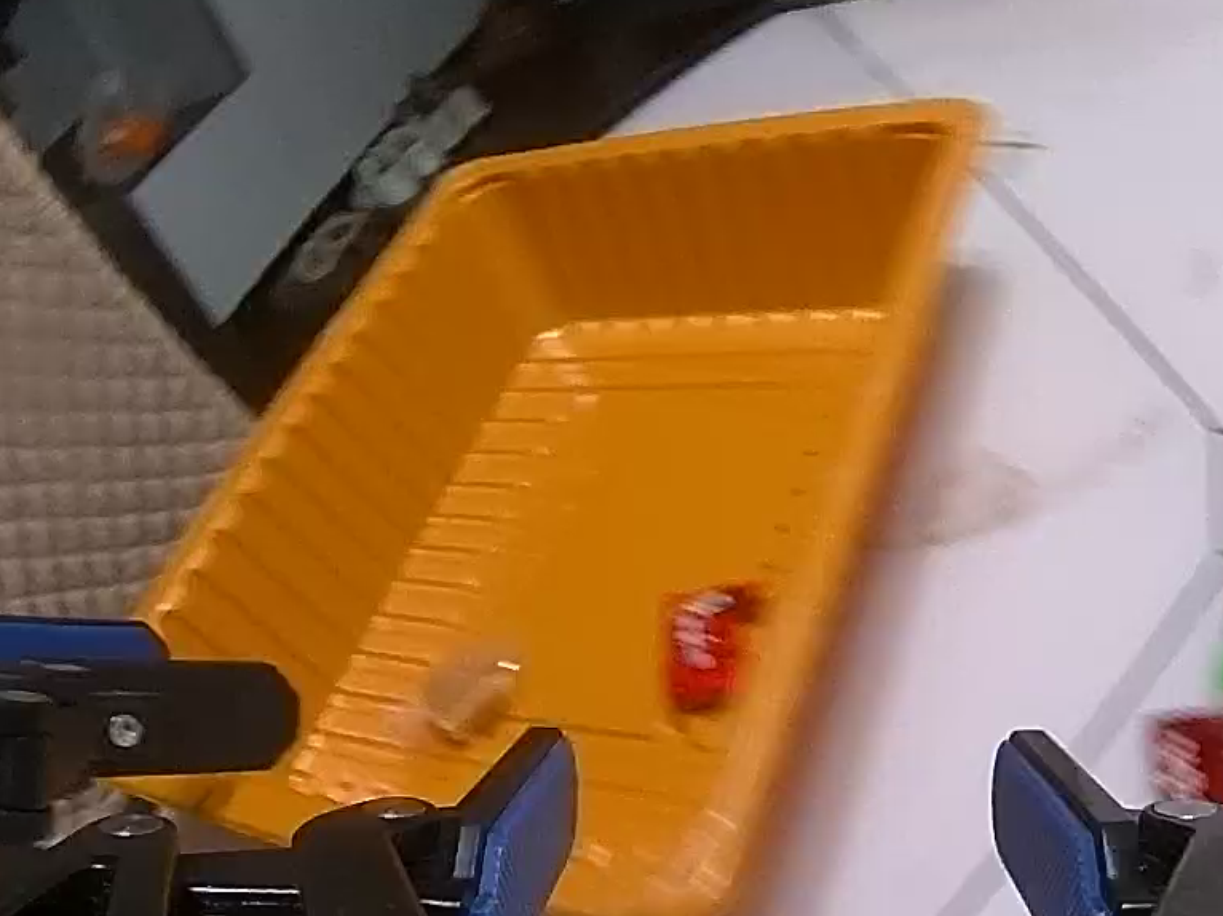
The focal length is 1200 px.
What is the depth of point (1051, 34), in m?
0.519
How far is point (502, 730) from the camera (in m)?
0.329
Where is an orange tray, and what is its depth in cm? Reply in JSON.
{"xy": [631, 369], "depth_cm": 42.8}
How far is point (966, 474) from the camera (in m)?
0.348
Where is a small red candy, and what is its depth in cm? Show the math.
Pixel: (703, 621)
Edges: (712, 588), (712, 709)
Size in the image = 709 − 588 = 121 px
Real size ≈ 3.2 cm
Distance = focal length × real size / size in the image = 1200 × 3.2 / 121 = 31.7 cm
